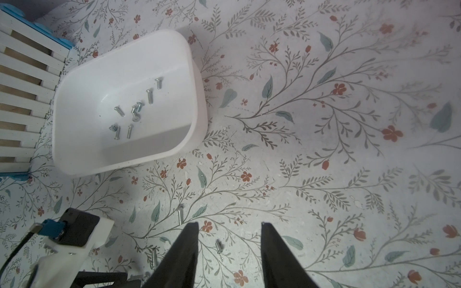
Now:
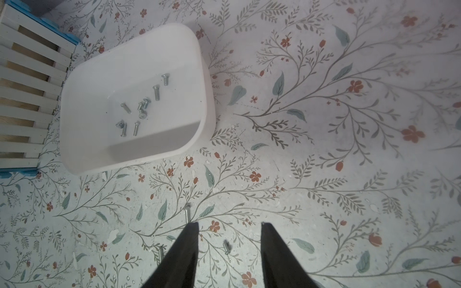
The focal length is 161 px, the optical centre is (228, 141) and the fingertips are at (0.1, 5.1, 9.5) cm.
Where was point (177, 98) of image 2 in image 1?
[170, 101]
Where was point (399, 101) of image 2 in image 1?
[379, 103]
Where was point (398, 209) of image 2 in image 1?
[380, 205]
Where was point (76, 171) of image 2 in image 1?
[69, 174]
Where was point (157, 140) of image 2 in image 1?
[151, 143]
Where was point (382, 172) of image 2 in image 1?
[365, 170]
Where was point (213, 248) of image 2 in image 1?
[206, 248]
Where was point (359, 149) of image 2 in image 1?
[343, 148]
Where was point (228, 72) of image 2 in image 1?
[220, 76]
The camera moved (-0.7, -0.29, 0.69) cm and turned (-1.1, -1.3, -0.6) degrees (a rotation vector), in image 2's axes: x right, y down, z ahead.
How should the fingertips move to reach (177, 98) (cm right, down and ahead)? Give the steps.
Match in image 1: (170, 101)
Lens distortion: small
With the camera's turn undone = (170, 101) rotated by (1.1, 1.3, 0.6) degrees = (174, 97)
Shift in x = 174 − 177 = -3 px, too small to triangulate
Depth ≈ 26.9 cm
Right of the camera ≈ -8.4 cm
Down from the camera ≈ -6.6 cm
Offset = (right, down, depth) − fingertips = (-8.4, -6.6, 26.9) − (0.1, 5.1, 9.5) = (-8.5, -11.7, 17.4) cm
Would the fingertips close on that exact spot? no
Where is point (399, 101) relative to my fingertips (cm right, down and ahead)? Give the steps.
Match in image 1: (379, 103)
Lens distortion: small
With the camera's turn undone = (379, 103) rotated by (1.1, 1.3, 0.6) degrees = (387, 100)
Shift in x = 387 − 399 = -12 px
Pixels from centre = 387 − 228 = 159 px
Depth = (focal length × move right − pixels from centre × move ahead) / shift = (161 × (-0.7) − 159 × 0.69) / (-12) = (-112.7 − 109.71) / (-12) = -222.41 / (-12) = 18.5 cm
Right of the camera ≈ 19.7 cm
Down from the camera ≈ -4.2 cm
Offset = (right, down, depth) − fingertips = (19.7, -4.2, 18.5) − (0.1, 5.1, 9.5) = (19.6, -9.3, 9.0) cm
Would the fingertips close on that exact spot? no
